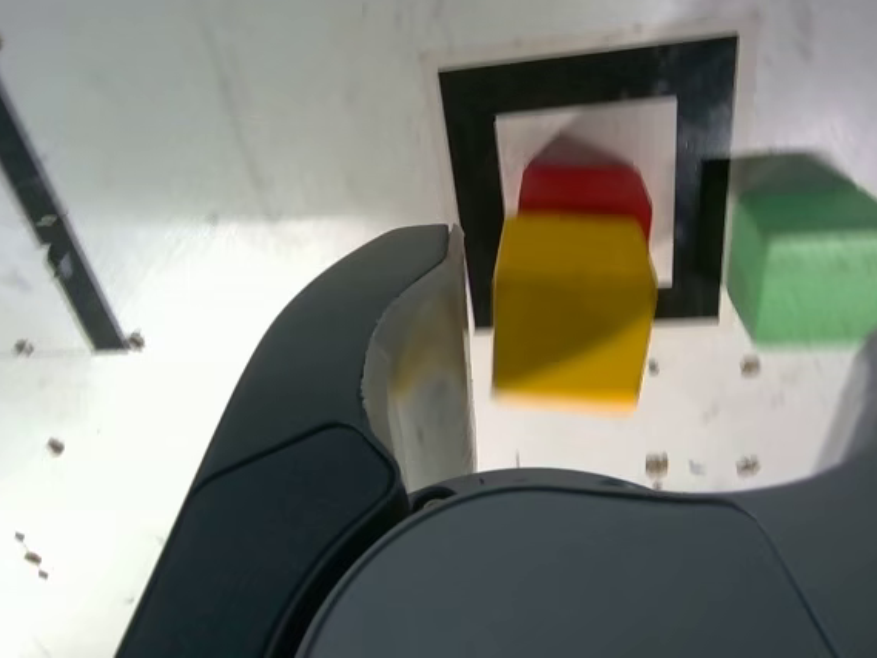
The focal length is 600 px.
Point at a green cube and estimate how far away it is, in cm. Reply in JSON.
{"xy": [814, 264], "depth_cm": 17.9}
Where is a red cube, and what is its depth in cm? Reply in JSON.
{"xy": [586, 188], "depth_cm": 19.1}
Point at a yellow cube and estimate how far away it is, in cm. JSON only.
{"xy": [574, 305], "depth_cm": 15.1}
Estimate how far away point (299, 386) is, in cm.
7.9
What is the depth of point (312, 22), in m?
0.204
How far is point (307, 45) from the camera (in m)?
0.208
